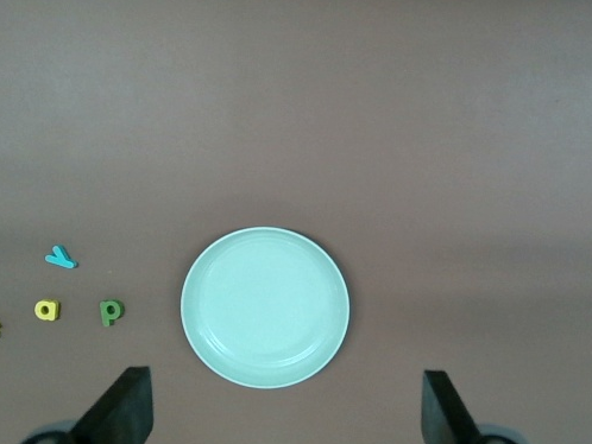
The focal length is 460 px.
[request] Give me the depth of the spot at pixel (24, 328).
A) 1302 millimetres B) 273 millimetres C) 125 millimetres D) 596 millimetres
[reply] D
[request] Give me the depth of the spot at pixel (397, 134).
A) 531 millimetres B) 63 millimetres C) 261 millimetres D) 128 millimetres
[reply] A
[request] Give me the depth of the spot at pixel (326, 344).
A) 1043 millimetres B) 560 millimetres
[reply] B
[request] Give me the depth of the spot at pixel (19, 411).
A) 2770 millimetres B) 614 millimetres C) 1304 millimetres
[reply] B
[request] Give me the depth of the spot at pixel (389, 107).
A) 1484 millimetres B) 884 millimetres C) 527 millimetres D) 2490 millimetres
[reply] C
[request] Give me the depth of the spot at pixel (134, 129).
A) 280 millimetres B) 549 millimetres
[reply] B
